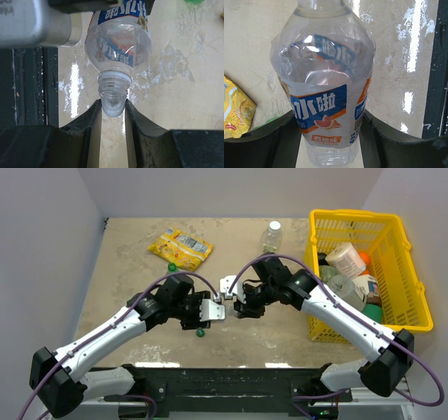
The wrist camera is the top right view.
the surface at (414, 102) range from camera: 10.0 inches
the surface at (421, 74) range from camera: 9.6 inches
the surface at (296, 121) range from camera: 4.3 inches
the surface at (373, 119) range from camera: 3.9 inches
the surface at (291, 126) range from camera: 4.0 inches
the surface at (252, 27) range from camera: 13.1 inches
